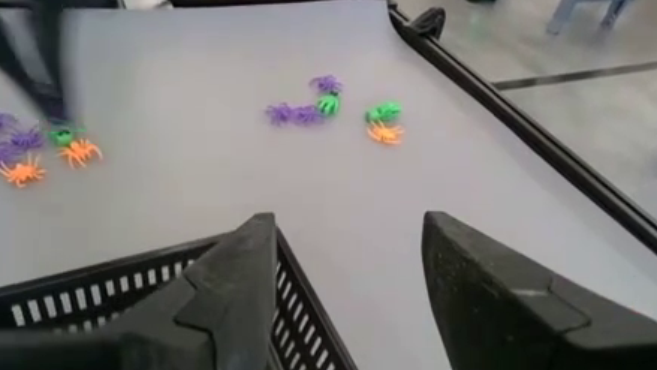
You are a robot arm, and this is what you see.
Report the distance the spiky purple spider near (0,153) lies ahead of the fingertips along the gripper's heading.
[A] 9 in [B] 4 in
[A]

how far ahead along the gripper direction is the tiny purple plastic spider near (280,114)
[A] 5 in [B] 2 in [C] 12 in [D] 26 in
[C]

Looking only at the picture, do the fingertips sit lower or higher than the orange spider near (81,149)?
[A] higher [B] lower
[B]

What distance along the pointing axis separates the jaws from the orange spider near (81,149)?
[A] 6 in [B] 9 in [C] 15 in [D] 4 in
[B]

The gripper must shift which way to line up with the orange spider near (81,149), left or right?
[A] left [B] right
[A]

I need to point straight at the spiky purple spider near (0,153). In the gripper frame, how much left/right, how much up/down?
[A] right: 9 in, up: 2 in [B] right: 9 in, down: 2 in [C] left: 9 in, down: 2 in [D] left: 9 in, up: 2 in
[C]

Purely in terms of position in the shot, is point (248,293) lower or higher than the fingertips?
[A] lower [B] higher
[A]

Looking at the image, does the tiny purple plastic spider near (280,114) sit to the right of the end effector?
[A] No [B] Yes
[A]

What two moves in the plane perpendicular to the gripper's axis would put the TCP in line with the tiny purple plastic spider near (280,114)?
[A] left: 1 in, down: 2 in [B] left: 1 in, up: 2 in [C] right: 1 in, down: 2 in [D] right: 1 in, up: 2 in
[A]

